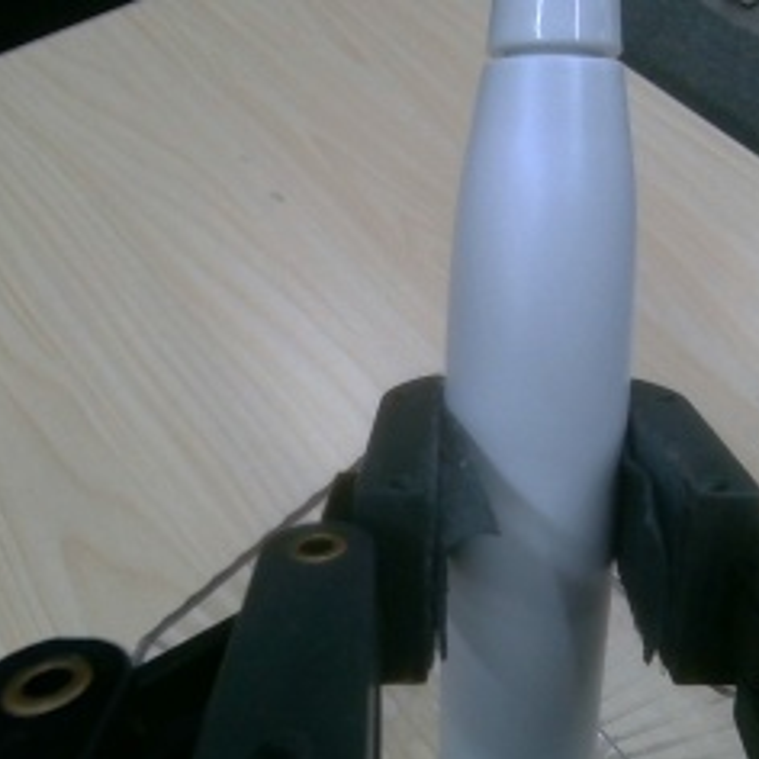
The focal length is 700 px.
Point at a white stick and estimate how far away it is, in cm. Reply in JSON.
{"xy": [541, 291], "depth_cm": 8.3}
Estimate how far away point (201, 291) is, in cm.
30.3
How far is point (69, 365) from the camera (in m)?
0.284
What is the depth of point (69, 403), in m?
0.275
